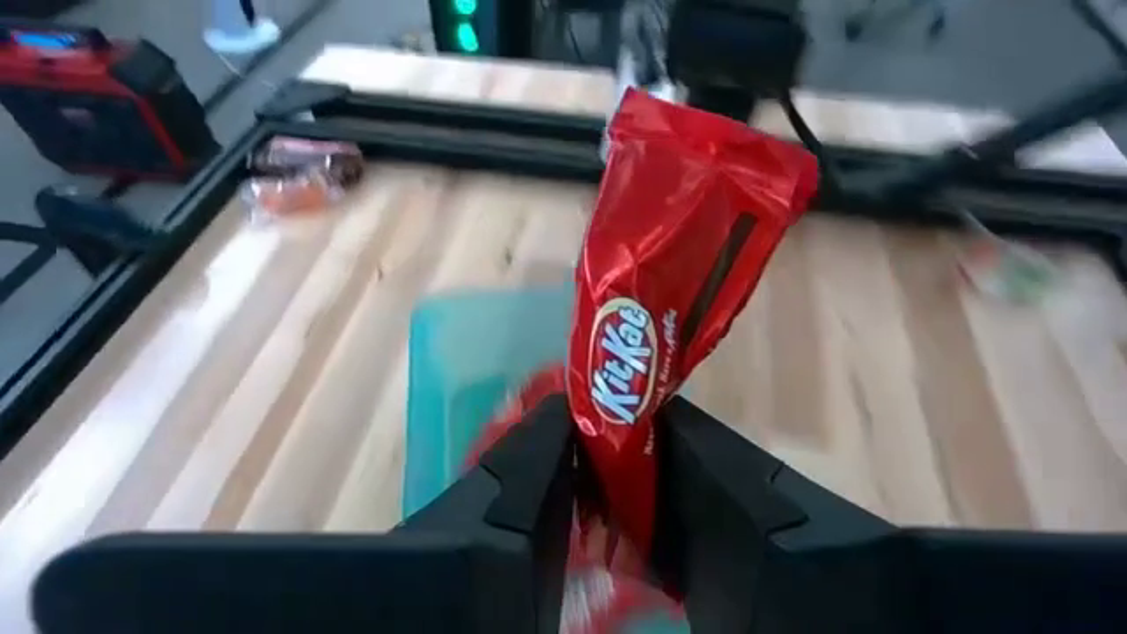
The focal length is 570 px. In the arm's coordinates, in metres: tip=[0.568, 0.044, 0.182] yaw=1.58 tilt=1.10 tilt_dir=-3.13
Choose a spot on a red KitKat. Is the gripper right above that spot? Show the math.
Red KitKat: pixel (678, 302)
Where the gripper would land: (619, 421)
Offset right in the image ≈ 0.007 m
Offset up in the image ≈ -0.002 m
Image right, in the arm's axes = (cos(yaw), sin(yaw)) = (cos(1.58), sin(1.58)) = (-0.009, 1.000)
Image up, in the arm's axes = (-sin(yaw), cos(yaw)) = (-1.000, -0.009)
Move = offset right * image right + offset up * image up = 0.007 * (-0.009, 1.000) + (-0.002) * (-1.000, -0.009) = (0.002, 0.007) m
Goal = tip + move = (0.568, 0.044) + (0.002, 0.007) = (0.570, 0.051) m
Distance to move = sqrt(0.002^2 + 0.007^2) = 0.007 m
Lined up (within 0.02 m)? 0.007 < 0.02, so yes
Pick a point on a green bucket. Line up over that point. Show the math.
Green bucket: pixel (479, 381)
Where the gripper would land: (619, 421)
Offset right in the image ≈ -0.064 m
Offset up in the image ≈ 0.144 m
Image right, in the arm's axes = (cos(yaw), sin(yaw)) = (cos(1.58), sin(1.58)) = (-0.009, 1.000)
Image up, in the arm's axes = (-sin(yaw), cos(yaw)) = (-1.000, -0.009)
Move = offset right * image right + offset up * image up = -0.064 * (-0.009, 1.000) + 0.144 * (-1.000, -0.009) = (-0.143, -0.065) m
Goal = tip + move = (0.568, 0.044) + (-0.143, -0.065) = (0.425, -0.021) m
Distance to move = sqrt((-0.143)^2 + (-0.065)^2) = 0.157 m
Lined up before the move (within 0.02 m)? 0.157 >= 0.02, so no
